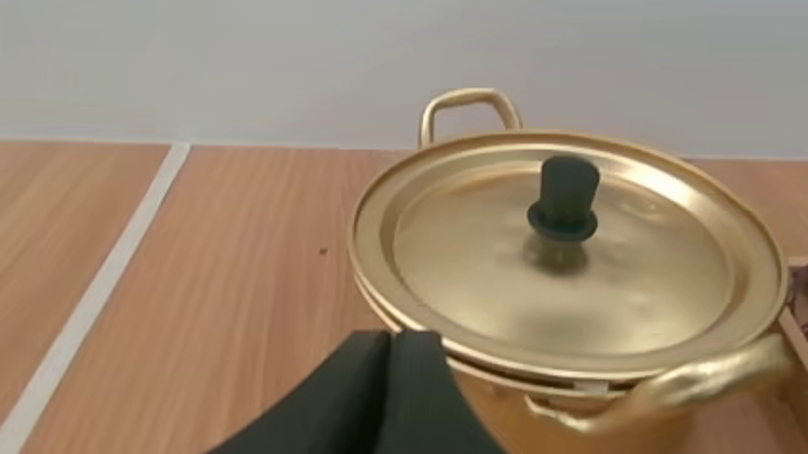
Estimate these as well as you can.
the lid knob at 561,217 width (real) - 2.1 cm
sensor-to-gold pot at 600,286 distance - 29.0 cm
range to the lid knob at 561,217 - 29.8 cm
the lid knob at 561,217 span - 3.5 cm
